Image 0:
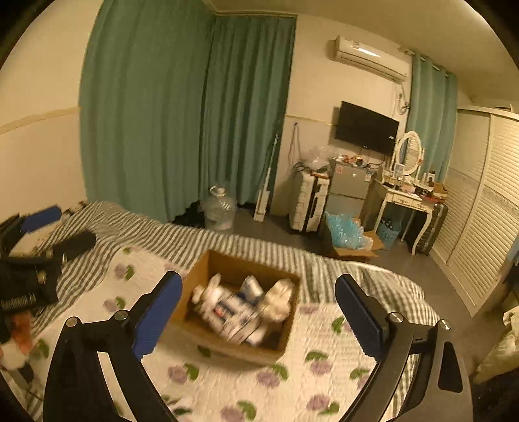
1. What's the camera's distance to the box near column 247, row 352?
0.28 metres.
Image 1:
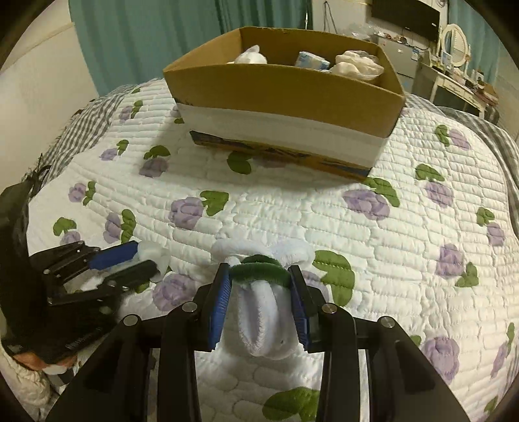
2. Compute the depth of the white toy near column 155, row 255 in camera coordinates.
0.17 metres.
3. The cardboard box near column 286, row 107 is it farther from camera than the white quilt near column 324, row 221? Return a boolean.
False
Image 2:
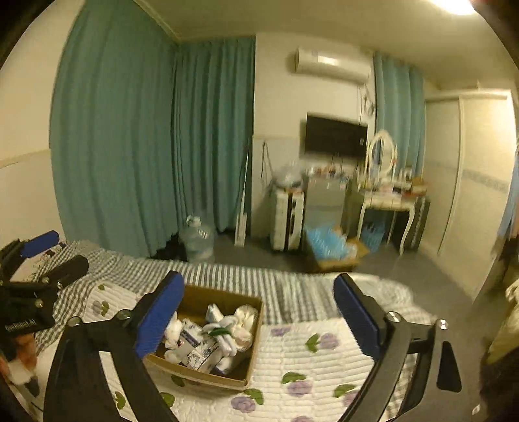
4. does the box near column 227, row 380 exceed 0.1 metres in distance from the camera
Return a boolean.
True
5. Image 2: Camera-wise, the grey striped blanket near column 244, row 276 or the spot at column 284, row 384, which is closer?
The spot at column 284, row 384.
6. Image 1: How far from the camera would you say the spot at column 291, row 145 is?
0.18 metres.
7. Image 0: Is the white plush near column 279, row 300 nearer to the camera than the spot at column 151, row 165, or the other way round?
The white plush near column 279, row 300.
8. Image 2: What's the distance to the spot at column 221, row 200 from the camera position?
2.21 metres.
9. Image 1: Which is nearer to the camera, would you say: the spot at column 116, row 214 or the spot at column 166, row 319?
The spot at column 166, row 319.
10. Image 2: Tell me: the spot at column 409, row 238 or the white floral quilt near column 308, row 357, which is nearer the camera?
The white floral quilt near column 308, row 357.
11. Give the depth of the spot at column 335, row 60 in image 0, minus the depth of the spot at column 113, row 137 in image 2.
0.48 metres.
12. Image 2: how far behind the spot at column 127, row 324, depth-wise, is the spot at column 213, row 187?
2.11 metres.
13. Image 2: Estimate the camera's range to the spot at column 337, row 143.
1.87 metres.
